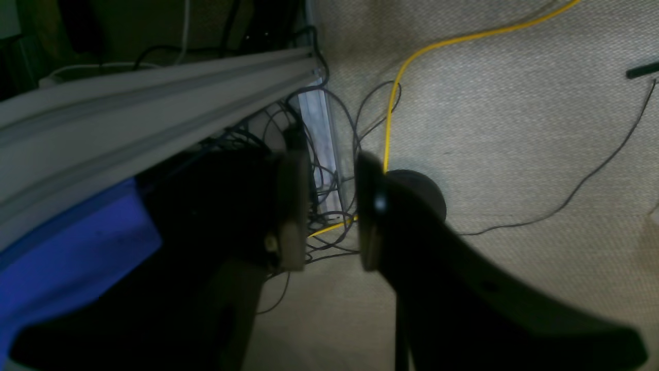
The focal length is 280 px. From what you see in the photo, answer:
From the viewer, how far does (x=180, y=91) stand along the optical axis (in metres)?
0.22

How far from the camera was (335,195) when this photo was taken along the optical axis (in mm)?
708

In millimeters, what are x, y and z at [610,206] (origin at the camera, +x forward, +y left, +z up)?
(598, -602, -44)

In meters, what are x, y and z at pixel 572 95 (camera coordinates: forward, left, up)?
(0.524, -0.455, 0.170)

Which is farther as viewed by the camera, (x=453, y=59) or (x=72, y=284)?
(x=453, y=59)

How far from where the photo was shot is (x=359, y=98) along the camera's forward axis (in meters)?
0.62

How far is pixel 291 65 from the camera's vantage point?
0.43 m

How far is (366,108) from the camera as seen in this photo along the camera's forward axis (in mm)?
623

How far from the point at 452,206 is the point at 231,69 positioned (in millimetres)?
579

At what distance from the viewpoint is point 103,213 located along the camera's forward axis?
5.99 inches

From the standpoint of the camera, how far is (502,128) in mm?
576

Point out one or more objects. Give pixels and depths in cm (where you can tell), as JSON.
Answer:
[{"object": "yellow cable", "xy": [389, 112]}, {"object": "aluminium rail", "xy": [154, 103], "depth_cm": 20.0}]

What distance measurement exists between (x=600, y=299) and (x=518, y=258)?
0.24 m

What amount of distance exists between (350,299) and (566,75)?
0.77 meters

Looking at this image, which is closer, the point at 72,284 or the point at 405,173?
the point at 72,284

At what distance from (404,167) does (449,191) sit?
12.0cm

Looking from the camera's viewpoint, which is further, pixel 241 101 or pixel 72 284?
pixel 241 101

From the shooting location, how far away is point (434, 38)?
1.761 ft
